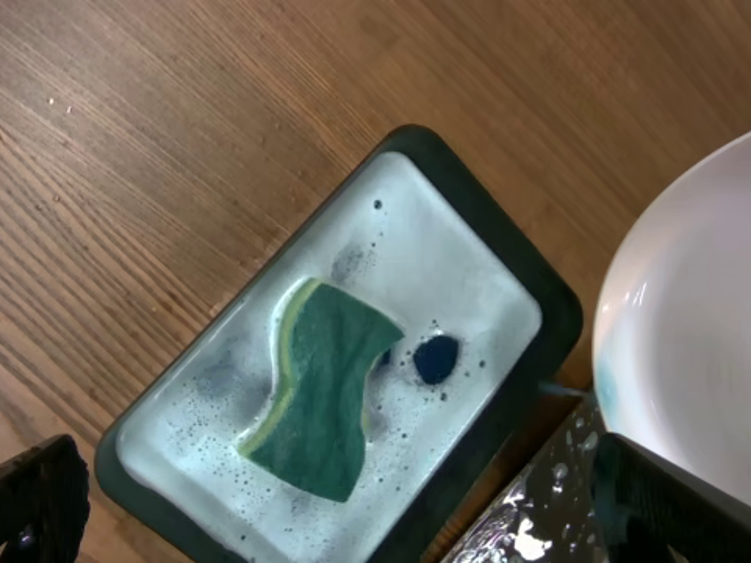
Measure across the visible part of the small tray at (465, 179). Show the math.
Actual size ~ 18.6 cm
Edge pixels: (244, 289), (464, 498)
Apparent size = sqrt((464 - 244)**2 + (498 - 289)**2) = 303 px
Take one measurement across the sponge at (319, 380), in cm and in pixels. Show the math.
Actual size ~ 11.3 cm
Edge pixels: (289, 484), (346, 291)
Apparent size = sqrt((346 - 289)**2 + (484 - 291)**2) = 201 px
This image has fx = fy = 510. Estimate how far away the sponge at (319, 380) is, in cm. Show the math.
Distance = focal length * actual size / apparent size = 510 * 11.3 / 201 = 28.7 cm
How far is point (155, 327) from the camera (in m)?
0.294
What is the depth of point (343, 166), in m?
0.333
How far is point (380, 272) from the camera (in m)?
0.331
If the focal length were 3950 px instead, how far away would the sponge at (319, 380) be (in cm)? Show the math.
Distance = focal length * actual size / apparent size = 3950 * 11.3 / 201 = 222.1 cm
